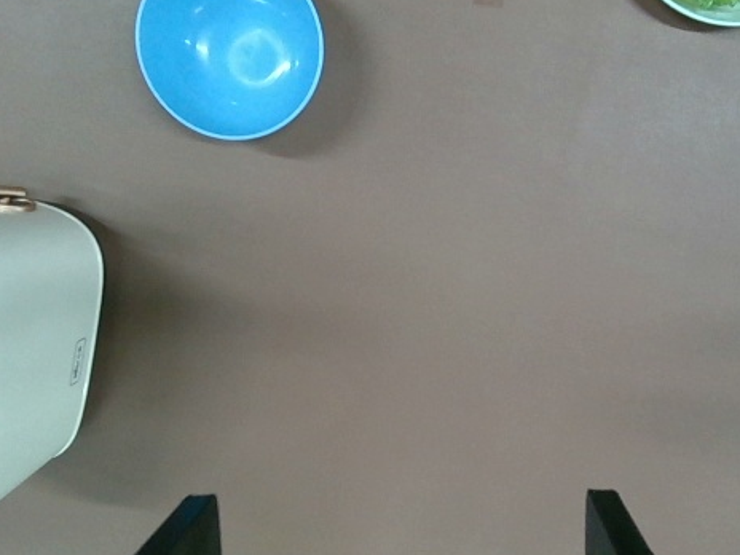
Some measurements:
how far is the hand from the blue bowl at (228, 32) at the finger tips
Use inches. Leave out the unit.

17.2

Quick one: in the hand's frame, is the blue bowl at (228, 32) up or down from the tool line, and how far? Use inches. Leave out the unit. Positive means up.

8.7

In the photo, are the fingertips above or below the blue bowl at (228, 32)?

below

